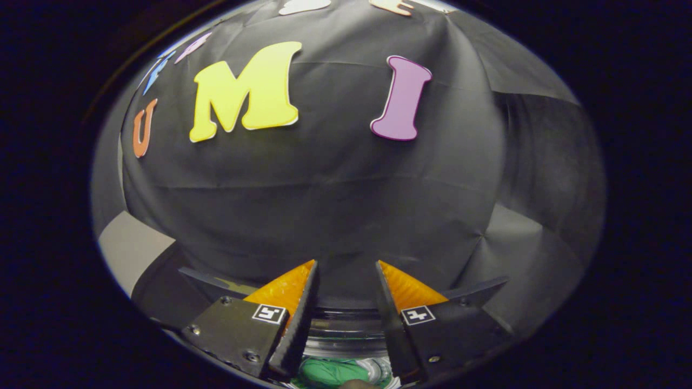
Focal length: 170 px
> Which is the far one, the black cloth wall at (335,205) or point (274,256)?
point (274,256)
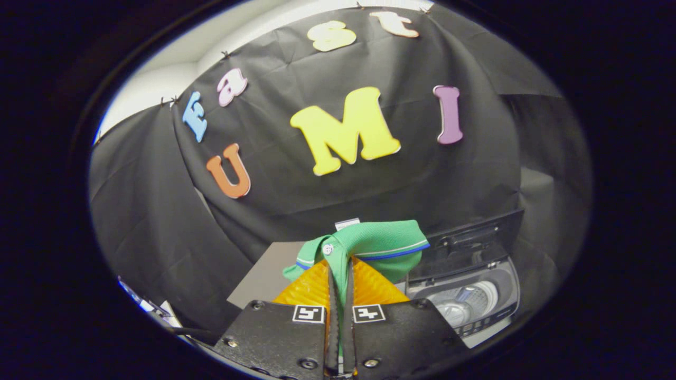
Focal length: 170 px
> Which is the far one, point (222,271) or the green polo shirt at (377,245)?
point (222,271)
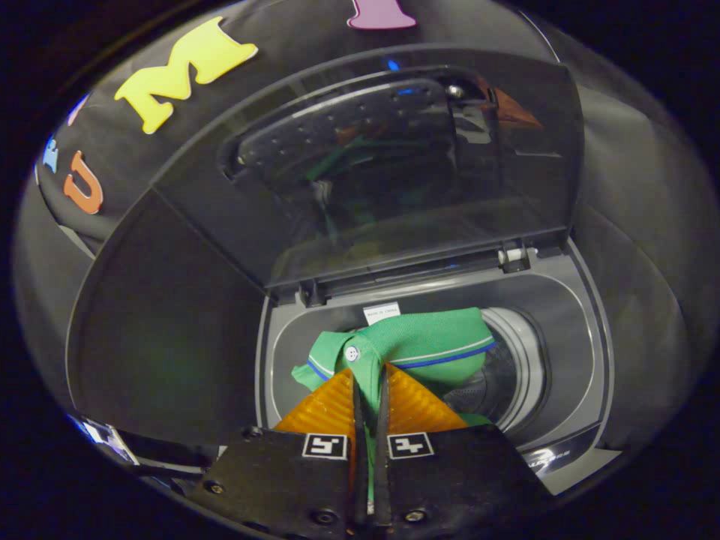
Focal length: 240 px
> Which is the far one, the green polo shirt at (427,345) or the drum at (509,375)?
the drum
